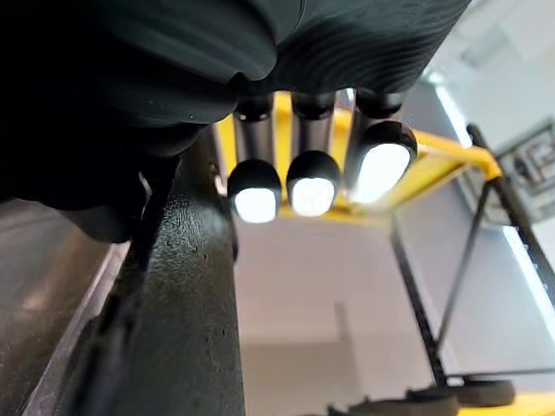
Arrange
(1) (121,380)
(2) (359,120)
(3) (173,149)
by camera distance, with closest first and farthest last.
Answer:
1. (1) (121,380)
2. (3) (173,149)
3. (2) (359,120)

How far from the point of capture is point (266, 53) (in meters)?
0.060

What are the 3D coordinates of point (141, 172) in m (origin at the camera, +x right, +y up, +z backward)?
(-0.034, 0.009, -0.075)

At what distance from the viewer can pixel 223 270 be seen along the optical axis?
0.099m

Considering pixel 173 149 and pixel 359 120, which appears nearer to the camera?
pixel 173 149

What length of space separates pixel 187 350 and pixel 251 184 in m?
0.059

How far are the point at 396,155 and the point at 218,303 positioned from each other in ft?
0.245

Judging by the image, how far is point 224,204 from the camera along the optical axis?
12.4 centimetres

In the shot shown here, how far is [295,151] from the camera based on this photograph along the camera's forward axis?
0.130 m

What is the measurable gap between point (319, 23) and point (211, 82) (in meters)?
0.029

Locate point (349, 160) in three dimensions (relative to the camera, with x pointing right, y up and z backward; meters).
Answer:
(0.028, 0.019, -0.121)

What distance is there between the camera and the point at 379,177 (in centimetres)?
11.6

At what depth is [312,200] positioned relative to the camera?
0.405 ft

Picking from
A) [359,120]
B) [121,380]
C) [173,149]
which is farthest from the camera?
[359,120]

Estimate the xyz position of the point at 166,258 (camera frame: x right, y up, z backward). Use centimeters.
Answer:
(-2.6, -1.2, -7.0)

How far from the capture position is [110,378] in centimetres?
4.6

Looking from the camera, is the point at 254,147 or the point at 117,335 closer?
the point at 117,335

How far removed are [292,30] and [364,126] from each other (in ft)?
0.168

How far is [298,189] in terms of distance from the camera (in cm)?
12.1

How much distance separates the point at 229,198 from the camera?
0.114 m

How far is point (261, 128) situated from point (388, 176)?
51 mm

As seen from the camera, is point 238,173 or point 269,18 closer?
point 269,18

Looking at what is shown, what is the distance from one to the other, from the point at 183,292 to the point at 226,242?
0.041 meters
